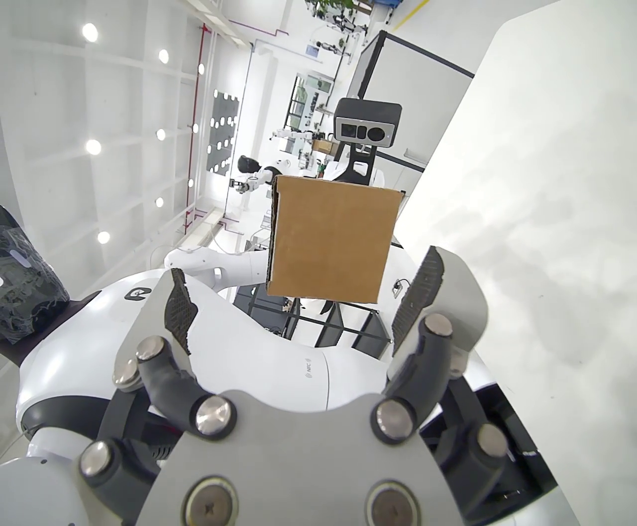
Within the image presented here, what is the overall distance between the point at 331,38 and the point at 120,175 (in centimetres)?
544.7

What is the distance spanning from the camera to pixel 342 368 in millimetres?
447

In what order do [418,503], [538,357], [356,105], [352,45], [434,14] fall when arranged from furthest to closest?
1. [352,45]
2. [434,14]
3. [538,357]
4. [356,105]
5. [418,503]

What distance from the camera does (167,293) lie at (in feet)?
0.318

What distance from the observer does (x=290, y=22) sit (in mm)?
5300

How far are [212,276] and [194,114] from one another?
23.576ft

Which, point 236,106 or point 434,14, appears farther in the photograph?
point 236,106

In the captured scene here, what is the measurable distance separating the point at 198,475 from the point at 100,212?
5.404 meters

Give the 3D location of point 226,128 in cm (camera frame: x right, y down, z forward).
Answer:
(-223.3, -341.8, 645.6)

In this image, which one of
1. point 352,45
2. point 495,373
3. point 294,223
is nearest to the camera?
point 294,223

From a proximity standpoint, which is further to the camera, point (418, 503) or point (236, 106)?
point (236, 106)

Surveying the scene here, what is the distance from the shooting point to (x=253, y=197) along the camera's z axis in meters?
6.219

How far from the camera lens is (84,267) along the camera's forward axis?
3968mm

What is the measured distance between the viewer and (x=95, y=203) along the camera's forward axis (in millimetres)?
3919

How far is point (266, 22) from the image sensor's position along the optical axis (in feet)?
17.717

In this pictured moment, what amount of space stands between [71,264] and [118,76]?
10.525 feet

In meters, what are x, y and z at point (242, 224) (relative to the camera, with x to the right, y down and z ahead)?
(-1.794, -0.789, 6.441)

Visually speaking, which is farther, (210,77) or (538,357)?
(210,77)

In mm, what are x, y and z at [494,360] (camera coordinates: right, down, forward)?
(286, 164, 349)

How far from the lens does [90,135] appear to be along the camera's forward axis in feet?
11.756

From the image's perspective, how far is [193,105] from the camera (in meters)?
6.033

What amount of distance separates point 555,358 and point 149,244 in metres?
6.469

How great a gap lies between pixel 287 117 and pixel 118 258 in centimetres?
518.1
